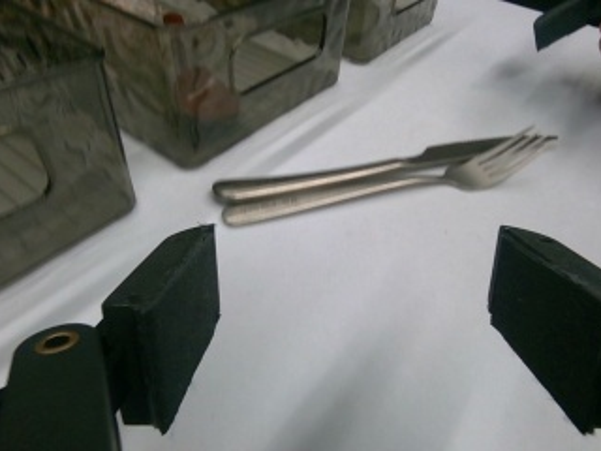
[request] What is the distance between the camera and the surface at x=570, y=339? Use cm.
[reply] Depth: 7.2cm.
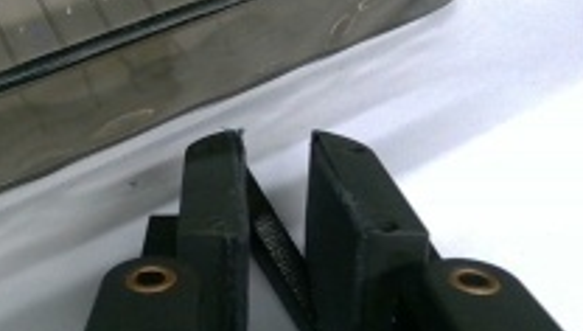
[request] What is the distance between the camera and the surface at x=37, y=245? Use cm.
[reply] Depth: 10.6cm.
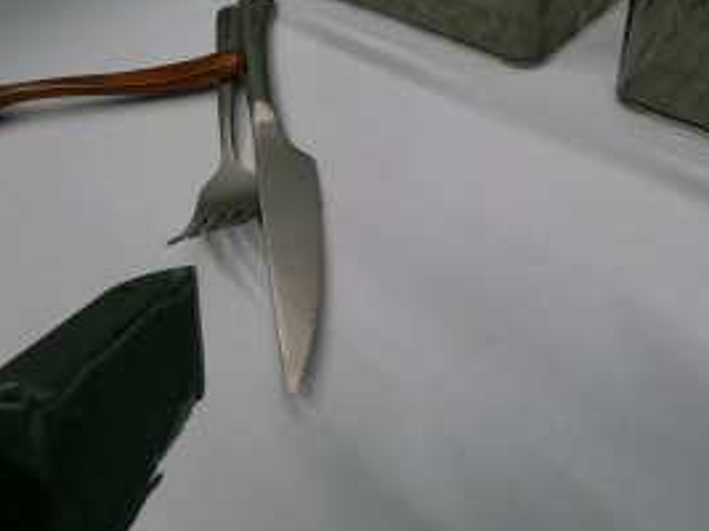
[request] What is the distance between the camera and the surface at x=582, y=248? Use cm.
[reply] Depth: 16.4cm.
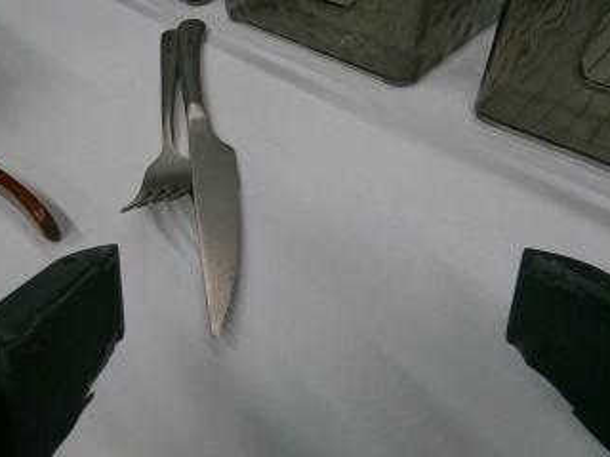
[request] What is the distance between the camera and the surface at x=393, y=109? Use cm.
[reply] Depth: 20.7cm.
